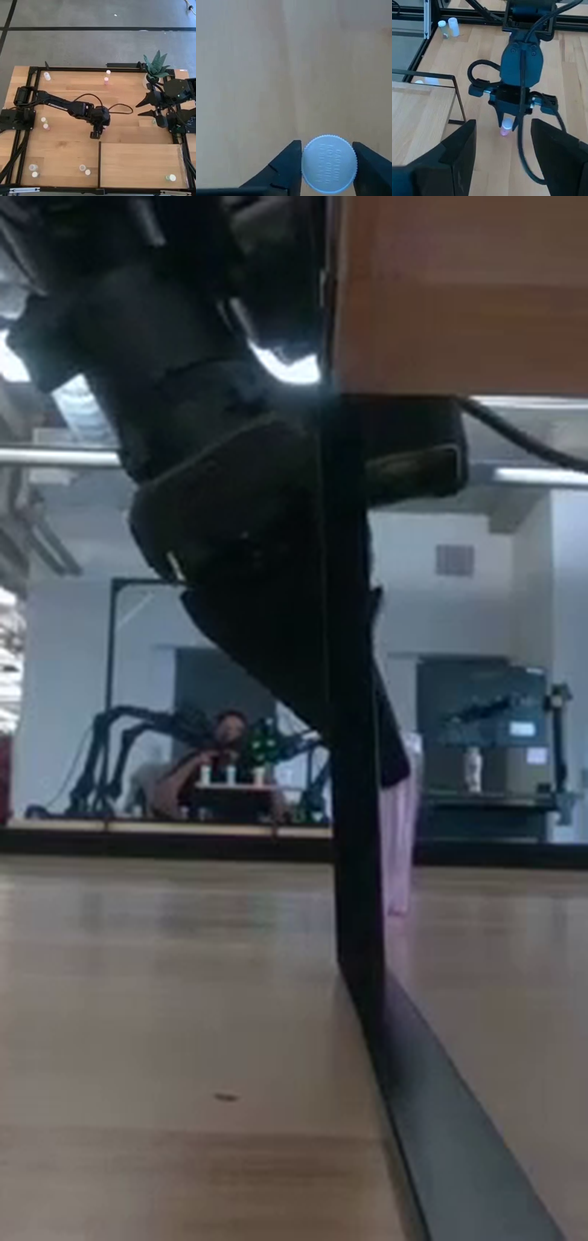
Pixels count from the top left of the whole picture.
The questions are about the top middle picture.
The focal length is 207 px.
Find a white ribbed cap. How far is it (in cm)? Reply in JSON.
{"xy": [327, 163], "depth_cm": 9.7}
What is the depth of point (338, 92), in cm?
16.4
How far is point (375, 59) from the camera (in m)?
0.17
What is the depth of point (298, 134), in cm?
15.8
